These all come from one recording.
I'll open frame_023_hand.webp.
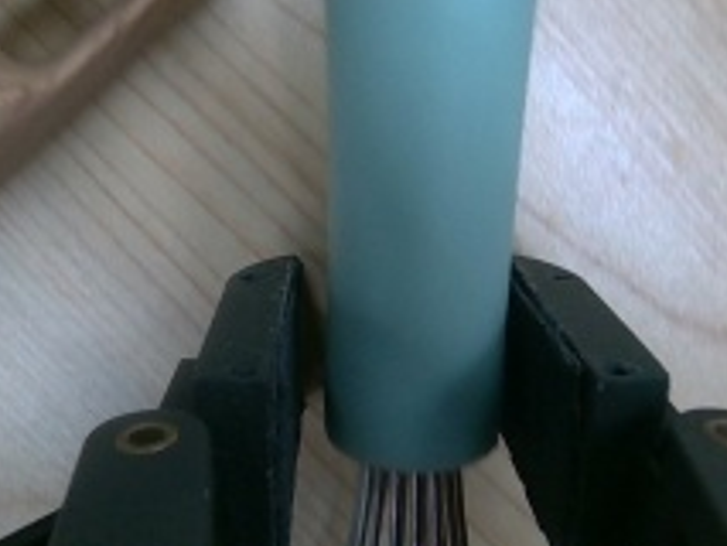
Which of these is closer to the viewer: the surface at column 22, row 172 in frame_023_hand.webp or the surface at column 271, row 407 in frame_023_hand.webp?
the surface at column 271, row 407 in frame_023_hand.webp
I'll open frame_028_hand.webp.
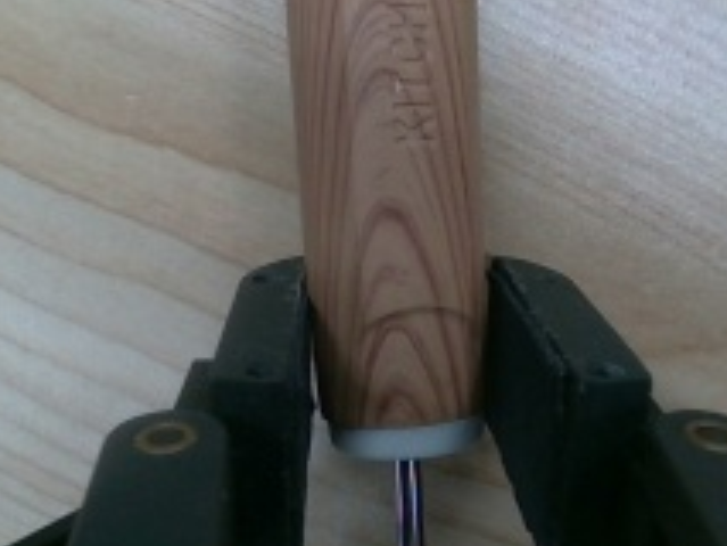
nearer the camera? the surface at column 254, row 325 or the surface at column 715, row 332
the surface at column 254, row 325
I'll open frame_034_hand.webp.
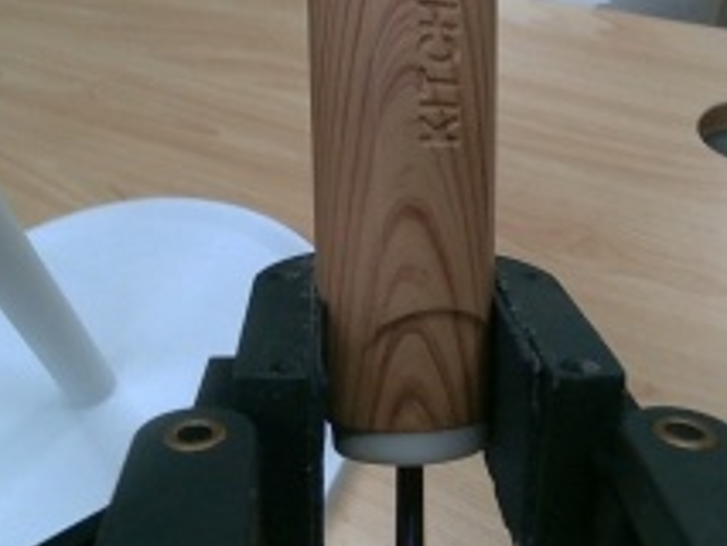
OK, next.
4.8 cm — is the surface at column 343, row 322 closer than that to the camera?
no
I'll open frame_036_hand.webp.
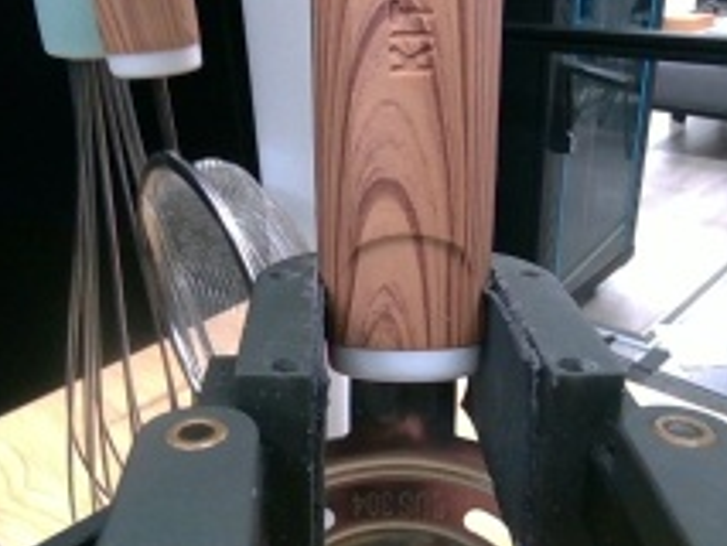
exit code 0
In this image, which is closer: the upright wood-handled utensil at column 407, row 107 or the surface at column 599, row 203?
the upright wood-handled utensil at column 407, row 107
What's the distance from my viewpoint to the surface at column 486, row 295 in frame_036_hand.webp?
9.9 cm
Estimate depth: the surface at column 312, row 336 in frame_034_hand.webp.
8.4 cm
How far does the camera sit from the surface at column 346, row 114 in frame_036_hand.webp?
9.2 cm
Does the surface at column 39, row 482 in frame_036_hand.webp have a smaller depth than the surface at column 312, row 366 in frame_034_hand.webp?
no
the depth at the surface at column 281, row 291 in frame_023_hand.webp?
8.1 cm
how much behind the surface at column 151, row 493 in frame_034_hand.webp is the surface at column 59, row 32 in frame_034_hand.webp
44.0 cm
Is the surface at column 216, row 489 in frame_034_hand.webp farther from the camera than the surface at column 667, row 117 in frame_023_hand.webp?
no
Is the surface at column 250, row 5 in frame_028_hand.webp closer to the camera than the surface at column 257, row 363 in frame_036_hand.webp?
no
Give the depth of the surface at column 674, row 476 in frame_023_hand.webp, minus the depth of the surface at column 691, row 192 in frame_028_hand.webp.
-3.8 cm
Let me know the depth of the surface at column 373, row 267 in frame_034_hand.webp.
9.1 cm
